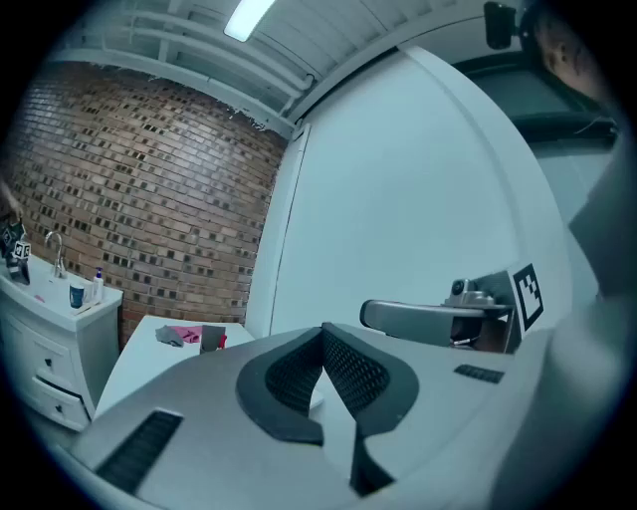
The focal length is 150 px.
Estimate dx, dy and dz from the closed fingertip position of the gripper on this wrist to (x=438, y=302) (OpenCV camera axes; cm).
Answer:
(27.5, 5.9, 18.3)

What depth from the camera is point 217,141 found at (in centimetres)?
89.7

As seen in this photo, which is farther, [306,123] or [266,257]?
[306,123]

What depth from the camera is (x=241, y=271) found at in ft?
3.36

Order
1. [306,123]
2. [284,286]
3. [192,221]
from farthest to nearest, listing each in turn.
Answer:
[306,123] > [192,221] > [284,286]

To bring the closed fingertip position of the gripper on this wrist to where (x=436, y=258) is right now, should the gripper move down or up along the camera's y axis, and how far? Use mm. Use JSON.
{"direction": "up", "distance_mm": 44}

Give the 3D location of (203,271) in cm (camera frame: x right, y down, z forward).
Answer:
(-75.8, 10.9, 84.4)

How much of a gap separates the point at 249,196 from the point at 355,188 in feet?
2.97

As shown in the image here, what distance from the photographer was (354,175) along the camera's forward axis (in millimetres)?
590

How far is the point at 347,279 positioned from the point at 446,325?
0.41 meters

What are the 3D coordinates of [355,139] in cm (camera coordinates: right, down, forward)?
(18.8, -58.7, 64.6)

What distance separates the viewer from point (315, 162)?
85.3 cm

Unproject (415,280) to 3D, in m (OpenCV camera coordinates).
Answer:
(0.249, 0.066, 0.346)

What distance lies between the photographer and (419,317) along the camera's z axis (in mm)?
97

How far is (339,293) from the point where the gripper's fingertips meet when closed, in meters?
0.40

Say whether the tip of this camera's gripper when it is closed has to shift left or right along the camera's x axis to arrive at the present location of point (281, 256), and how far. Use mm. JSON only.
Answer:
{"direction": "left", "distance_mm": 215}

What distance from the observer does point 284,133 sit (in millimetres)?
1346

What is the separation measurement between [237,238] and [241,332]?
645mm

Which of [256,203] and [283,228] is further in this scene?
[256,203]

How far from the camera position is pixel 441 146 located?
0.35 meters

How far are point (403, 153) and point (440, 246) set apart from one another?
0.37 metres

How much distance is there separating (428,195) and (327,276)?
1.393 feet

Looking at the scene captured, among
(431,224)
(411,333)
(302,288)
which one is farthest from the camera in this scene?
(302,288)

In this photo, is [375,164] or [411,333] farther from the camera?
[375,164]

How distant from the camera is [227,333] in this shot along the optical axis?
0.71 m

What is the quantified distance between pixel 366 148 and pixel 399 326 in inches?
28.78

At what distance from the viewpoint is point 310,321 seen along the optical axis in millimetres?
554
